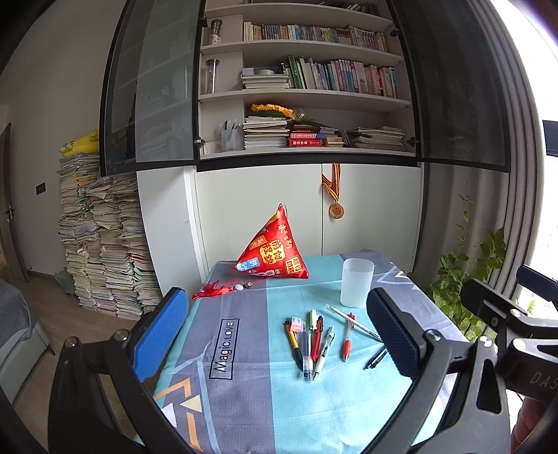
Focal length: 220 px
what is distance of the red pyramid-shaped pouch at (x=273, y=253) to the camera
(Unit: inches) 21.7 in
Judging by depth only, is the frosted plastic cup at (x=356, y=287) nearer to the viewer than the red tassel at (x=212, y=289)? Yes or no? Yes
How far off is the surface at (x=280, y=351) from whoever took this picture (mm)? 341 mm
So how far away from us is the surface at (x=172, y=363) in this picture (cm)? 29.2 cm
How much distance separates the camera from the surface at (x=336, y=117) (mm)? 1052 mm
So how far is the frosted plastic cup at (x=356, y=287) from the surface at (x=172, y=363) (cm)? 40.1 cm
